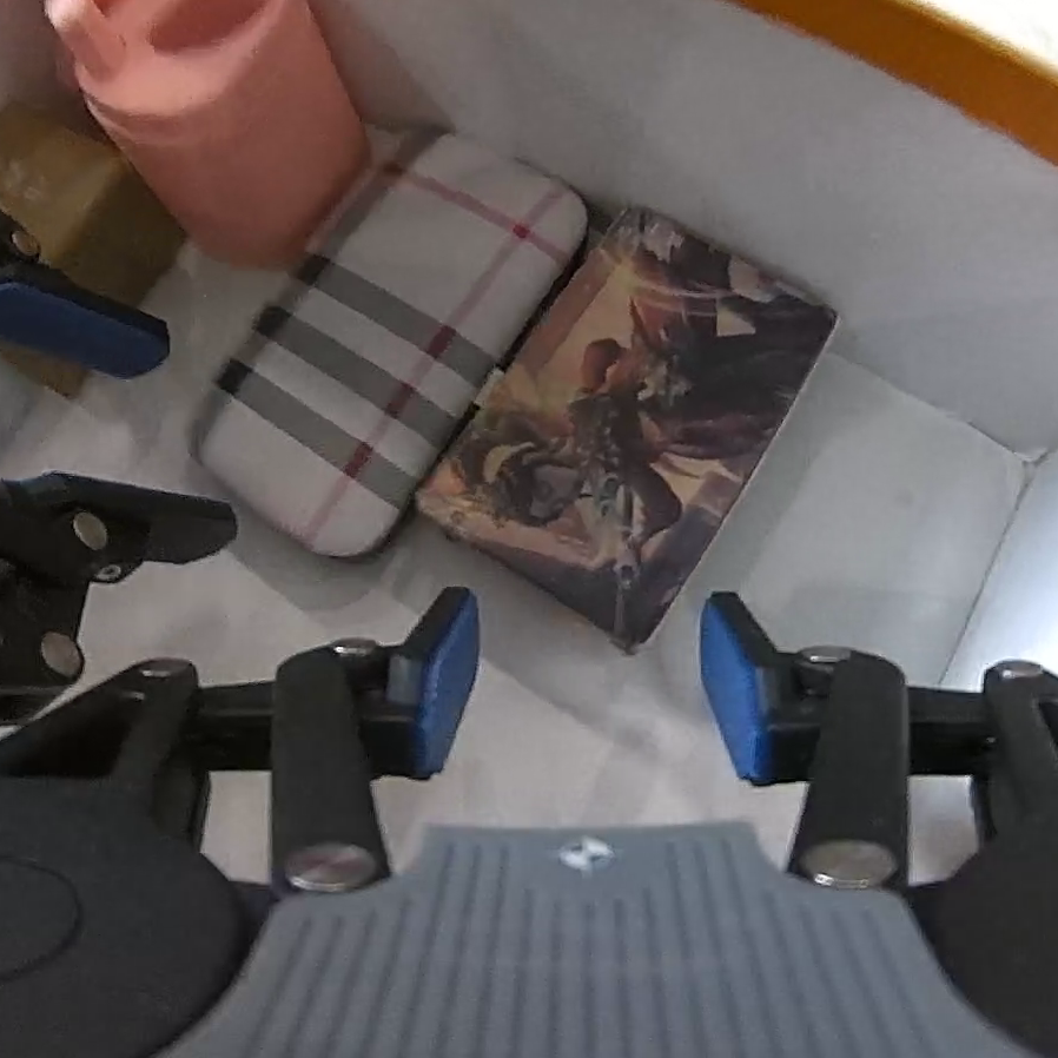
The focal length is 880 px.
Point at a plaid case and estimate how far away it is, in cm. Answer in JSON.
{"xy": [396, 363], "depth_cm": 19.6}
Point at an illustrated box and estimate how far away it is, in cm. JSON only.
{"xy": [632, 421], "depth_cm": 18.9}
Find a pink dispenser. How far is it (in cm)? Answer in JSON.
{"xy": [230, 114], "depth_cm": 17.6}
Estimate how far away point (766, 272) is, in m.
0.200
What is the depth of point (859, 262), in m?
0.181
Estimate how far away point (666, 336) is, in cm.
19.4
